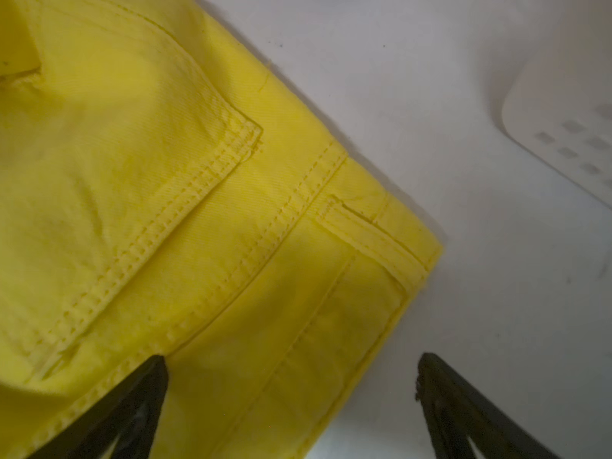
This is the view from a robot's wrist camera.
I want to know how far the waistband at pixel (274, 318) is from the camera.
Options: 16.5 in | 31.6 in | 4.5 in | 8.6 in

4.5 in

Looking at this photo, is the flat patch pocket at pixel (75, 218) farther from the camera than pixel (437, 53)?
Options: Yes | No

No

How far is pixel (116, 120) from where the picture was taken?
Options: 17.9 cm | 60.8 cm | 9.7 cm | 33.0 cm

9.7 cm

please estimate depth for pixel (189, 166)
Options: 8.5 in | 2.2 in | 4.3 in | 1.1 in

4.3 in

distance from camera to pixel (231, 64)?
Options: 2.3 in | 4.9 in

4.9 in

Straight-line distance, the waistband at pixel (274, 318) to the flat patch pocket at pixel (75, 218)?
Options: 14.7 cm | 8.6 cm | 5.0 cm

8.6 cm

